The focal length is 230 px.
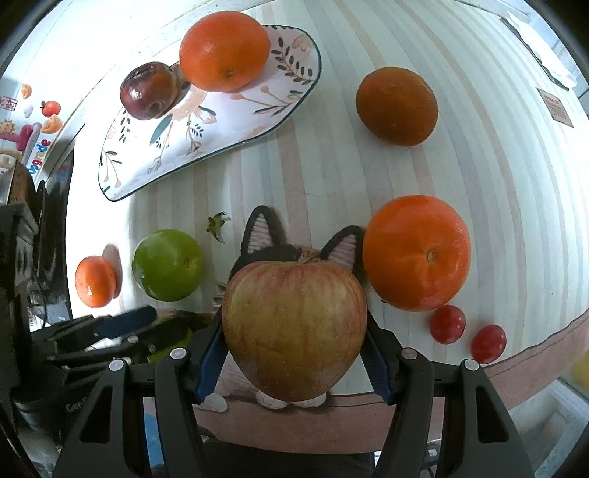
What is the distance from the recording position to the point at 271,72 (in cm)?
15.6

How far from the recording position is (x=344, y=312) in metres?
0.07

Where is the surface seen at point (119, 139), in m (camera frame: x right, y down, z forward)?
(-0.222, -0.141, 0.200)

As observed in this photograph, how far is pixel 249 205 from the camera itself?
6.56 inches

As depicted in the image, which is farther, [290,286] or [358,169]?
[358,169]

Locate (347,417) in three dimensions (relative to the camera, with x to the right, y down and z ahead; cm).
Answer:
(4.4, 13.6, 14.4)

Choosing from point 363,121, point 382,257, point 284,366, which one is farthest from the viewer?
point 363,121

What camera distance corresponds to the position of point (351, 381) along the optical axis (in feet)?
0.47

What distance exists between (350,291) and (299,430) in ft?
0.53

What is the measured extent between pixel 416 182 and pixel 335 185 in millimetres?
59

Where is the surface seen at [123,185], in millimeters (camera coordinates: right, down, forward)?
(-184, -71, 190)

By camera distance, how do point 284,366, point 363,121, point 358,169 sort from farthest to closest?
point 358,169 > point 363,121 > point 284,366

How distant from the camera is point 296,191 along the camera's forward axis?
0.16 m

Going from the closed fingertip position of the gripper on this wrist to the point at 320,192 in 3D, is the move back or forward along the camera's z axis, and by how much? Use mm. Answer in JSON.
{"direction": "forward", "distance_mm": 24}

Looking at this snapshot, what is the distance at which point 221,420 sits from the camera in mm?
173

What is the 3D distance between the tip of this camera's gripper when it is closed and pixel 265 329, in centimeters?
5.7

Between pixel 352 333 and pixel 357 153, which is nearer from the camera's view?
pixel 352 333

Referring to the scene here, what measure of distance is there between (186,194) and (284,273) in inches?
5.80

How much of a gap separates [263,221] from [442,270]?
0.398 ft

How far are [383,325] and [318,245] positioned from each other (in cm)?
7.2

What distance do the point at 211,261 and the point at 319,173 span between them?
4.20 inches

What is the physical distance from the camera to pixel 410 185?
138 mm

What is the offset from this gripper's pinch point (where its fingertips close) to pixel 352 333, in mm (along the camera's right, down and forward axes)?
(21, -6, -53)

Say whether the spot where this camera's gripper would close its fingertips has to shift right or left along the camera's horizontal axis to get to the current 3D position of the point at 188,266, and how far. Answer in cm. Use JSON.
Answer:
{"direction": "left", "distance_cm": 7.3}

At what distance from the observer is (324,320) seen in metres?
0.07

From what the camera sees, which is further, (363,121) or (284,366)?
(363,121)

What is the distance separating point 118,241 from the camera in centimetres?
21.1
